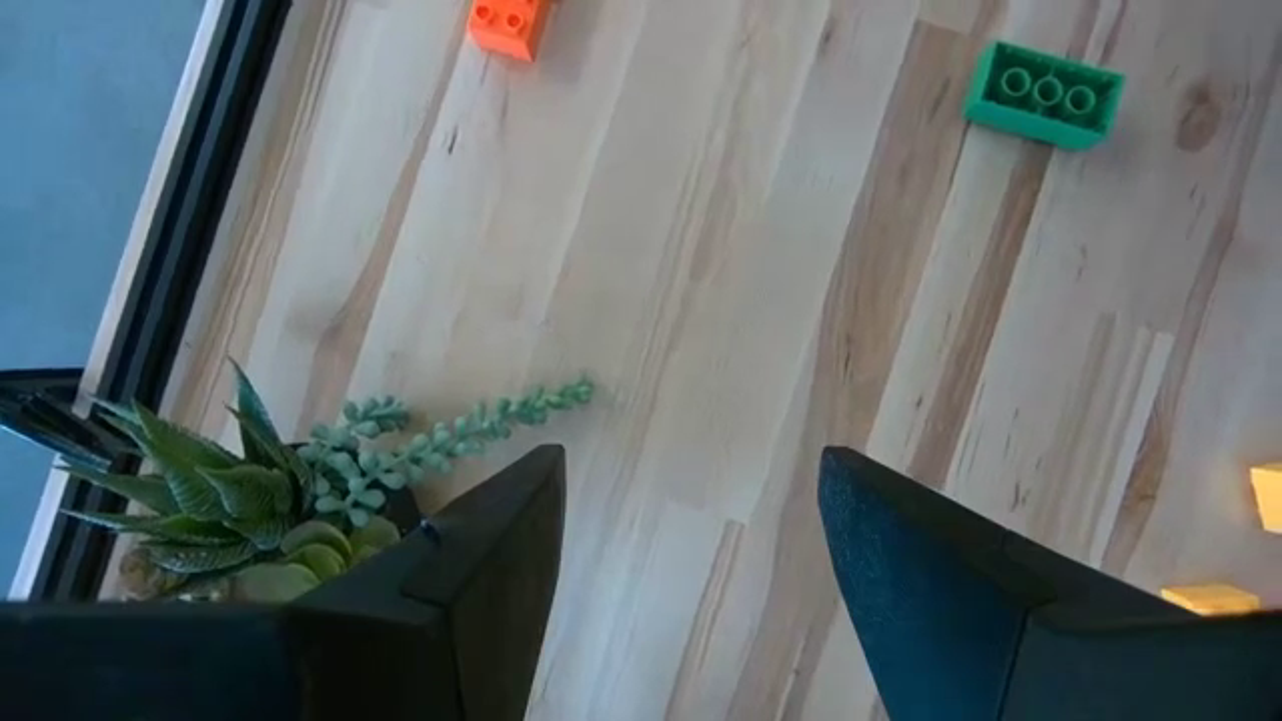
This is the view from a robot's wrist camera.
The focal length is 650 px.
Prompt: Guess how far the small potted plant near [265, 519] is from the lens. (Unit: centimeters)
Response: 24.9 centimeters

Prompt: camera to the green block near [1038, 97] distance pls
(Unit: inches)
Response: 12.2 inches

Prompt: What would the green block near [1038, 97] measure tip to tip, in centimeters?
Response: 6.9 centimeters

